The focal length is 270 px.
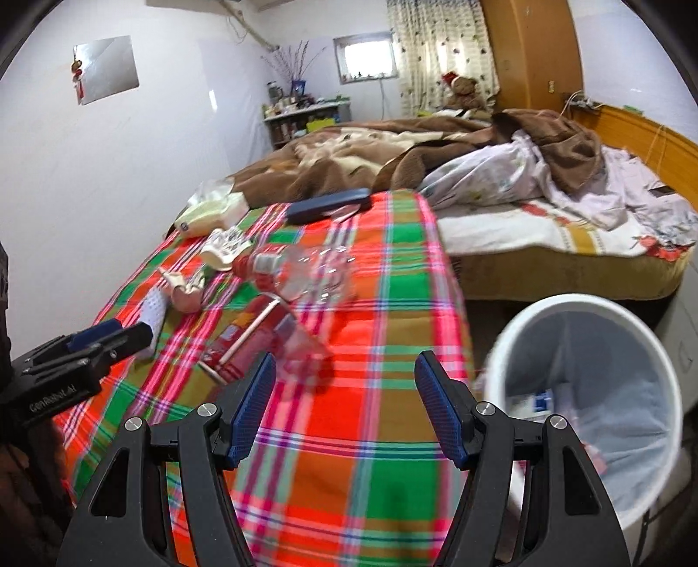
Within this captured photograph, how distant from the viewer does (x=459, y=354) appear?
0.202m

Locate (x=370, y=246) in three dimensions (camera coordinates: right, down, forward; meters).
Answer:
(0.037, -0.056, 0.347)

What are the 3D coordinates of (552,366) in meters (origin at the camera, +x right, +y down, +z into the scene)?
(0.255, 0.094, 0.242)

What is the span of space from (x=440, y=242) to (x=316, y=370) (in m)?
0.230

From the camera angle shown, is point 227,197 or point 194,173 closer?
point 227,197

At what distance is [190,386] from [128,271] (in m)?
1.206

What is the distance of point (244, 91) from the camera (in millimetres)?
1703

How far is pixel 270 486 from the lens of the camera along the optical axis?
0.472ft

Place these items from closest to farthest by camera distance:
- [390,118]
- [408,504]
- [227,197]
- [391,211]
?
[408,504], [391,211], [227,197], [390,118]

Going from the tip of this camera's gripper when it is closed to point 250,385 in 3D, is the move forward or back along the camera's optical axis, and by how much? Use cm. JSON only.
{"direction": "back", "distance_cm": 3.9}

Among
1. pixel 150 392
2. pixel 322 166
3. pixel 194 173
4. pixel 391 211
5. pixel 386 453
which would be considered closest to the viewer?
pixel 386 453

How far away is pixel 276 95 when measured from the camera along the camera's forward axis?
2072 millimetres

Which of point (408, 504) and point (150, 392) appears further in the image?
point (150, 392)

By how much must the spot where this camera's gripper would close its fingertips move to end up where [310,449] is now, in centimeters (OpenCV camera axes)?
(-2.3, 7.6, 3.5)

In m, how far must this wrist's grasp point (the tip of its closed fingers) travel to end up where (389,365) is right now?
0.091

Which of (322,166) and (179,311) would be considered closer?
(179,311)

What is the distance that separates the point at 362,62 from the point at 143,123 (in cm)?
209.1

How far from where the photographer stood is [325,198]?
0.439 m

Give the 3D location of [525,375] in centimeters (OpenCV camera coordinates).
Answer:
(21.6, 10.2, 24.9)

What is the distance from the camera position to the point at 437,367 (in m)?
0.098

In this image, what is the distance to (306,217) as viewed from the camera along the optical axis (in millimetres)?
426

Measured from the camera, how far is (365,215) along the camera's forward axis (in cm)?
42.0

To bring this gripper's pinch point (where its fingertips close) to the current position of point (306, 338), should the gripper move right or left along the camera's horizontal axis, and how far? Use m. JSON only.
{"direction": "left", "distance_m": 0.029}

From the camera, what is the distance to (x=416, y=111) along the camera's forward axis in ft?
6.750

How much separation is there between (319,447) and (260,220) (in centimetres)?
42.2

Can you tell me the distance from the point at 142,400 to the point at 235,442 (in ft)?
0.786

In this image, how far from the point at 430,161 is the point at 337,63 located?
91.52 inches
